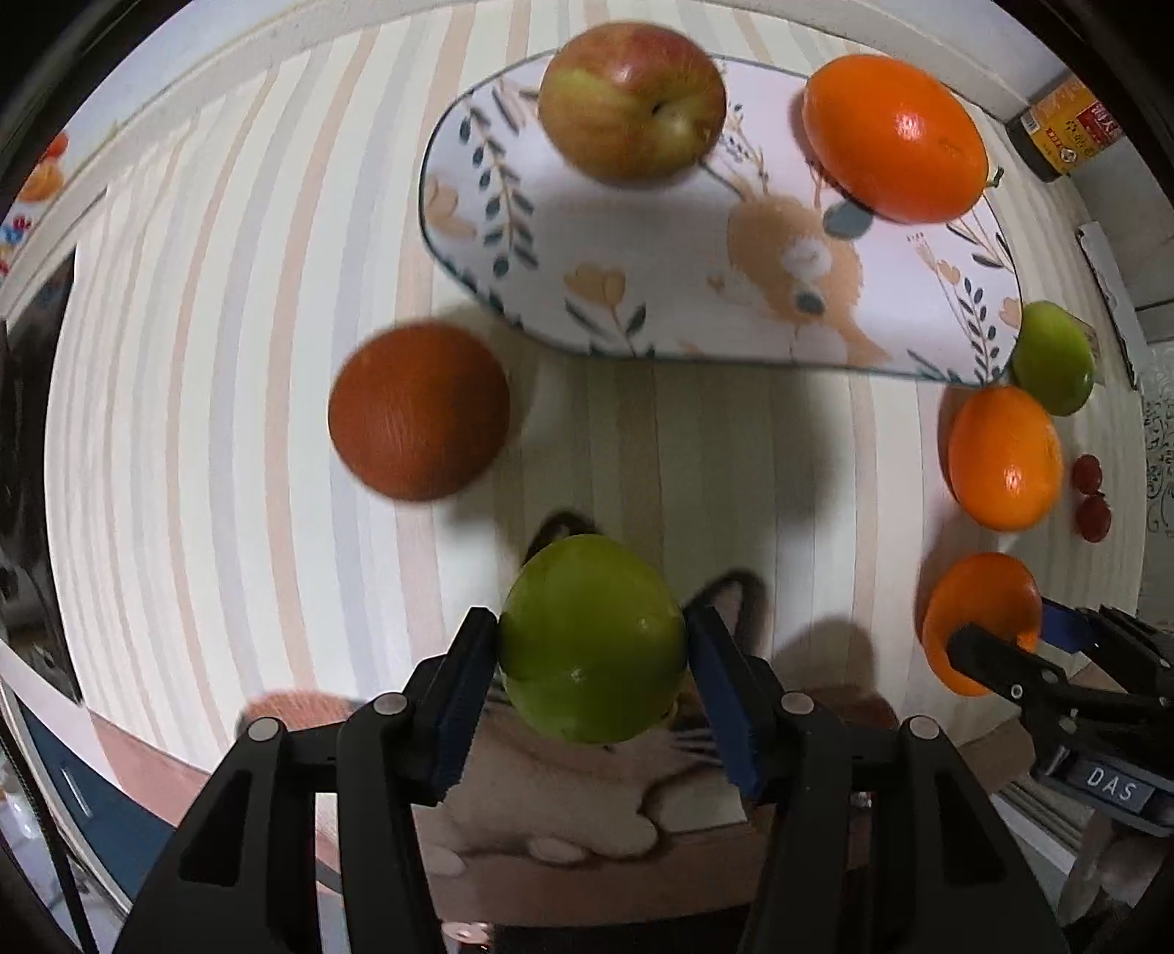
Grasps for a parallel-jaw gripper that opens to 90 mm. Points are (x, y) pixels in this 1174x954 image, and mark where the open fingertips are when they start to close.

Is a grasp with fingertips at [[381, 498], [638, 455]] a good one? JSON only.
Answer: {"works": false, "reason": "slips"}

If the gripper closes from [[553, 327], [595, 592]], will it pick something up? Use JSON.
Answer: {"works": false, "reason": "misses"}

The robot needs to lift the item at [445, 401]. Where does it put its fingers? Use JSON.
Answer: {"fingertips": [[391, 530], [485, 312]]}

